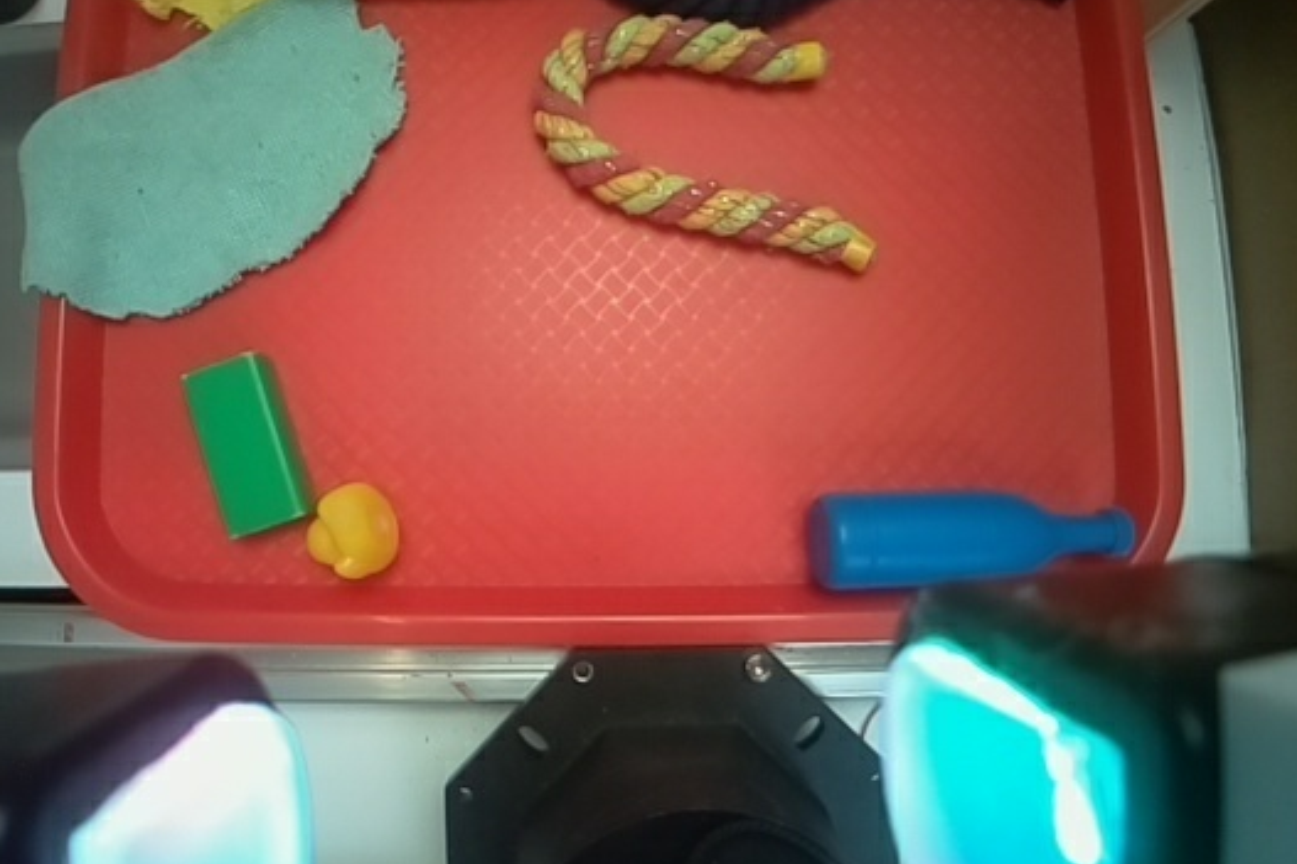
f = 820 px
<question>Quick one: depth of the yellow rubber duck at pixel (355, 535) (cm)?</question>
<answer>Approx. 27.7 cm</answer>
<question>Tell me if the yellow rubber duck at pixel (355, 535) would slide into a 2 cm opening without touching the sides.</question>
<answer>Nope</answer>
